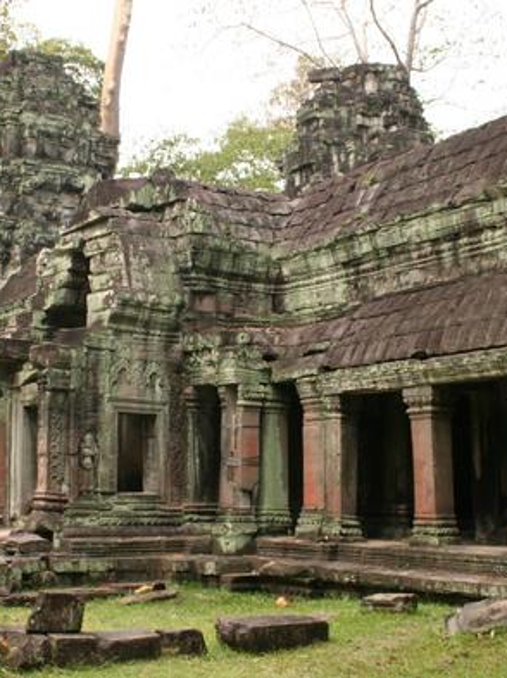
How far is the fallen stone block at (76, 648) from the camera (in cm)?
814.8
